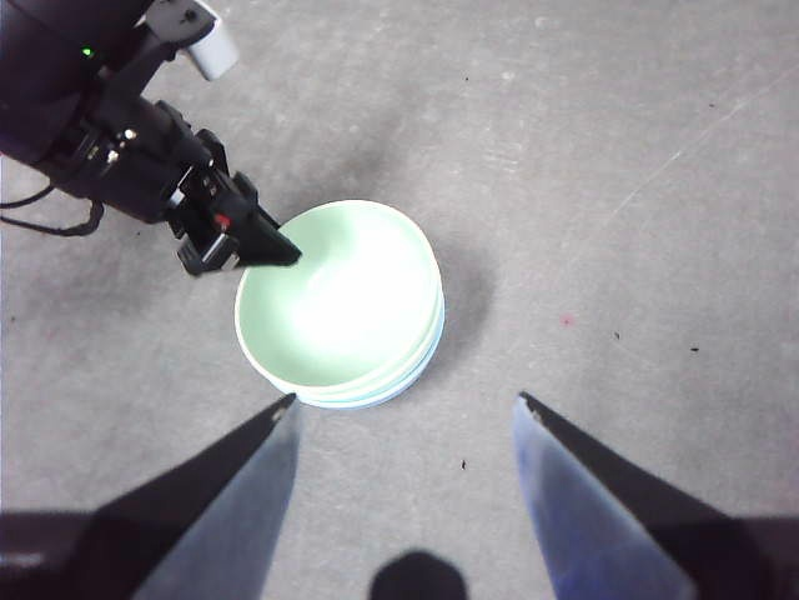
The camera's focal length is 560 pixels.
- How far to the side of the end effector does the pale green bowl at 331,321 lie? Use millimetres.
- Left by 56 millimetres
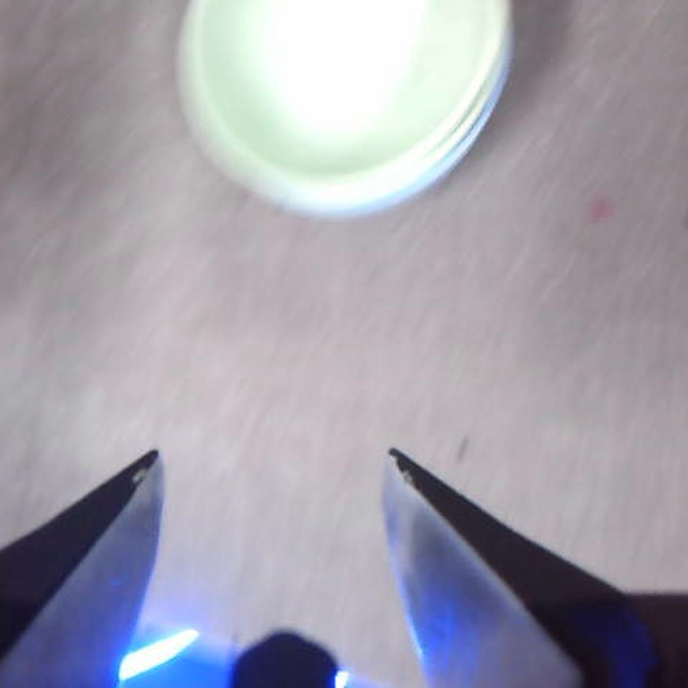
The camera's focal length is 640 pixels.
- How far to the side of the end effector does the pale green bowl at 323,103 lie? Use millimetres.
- Right by 27 millimetres
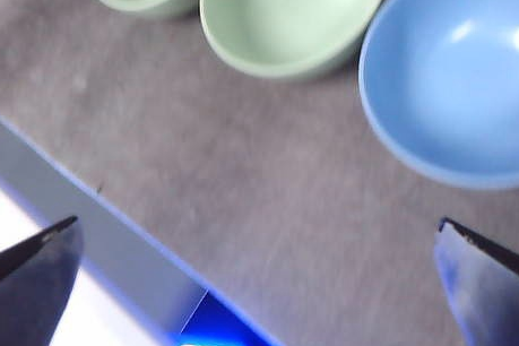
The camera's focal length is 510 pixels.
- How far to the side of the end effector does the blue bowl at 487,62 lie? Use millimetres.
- Right by 146 millimetres
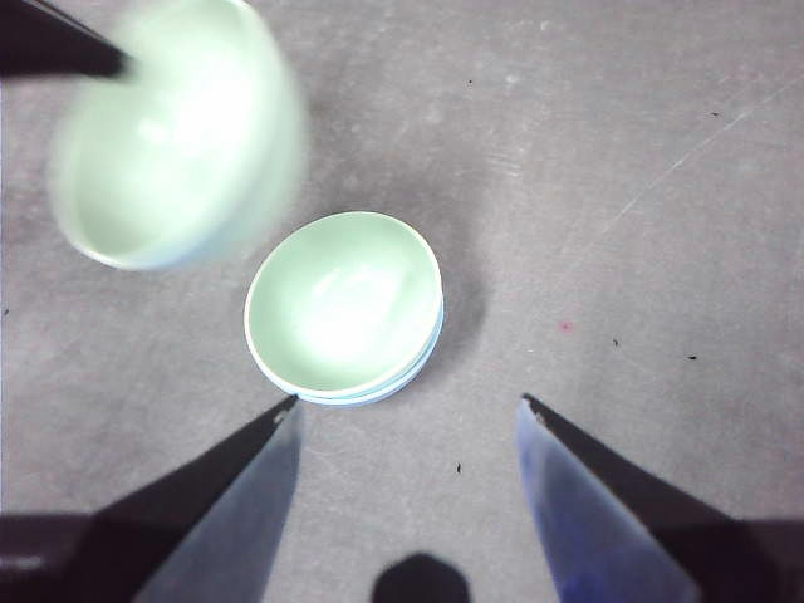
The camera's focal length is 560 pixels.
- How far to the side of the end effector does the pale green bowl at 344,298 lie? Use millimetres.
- Left by 51 millimetres
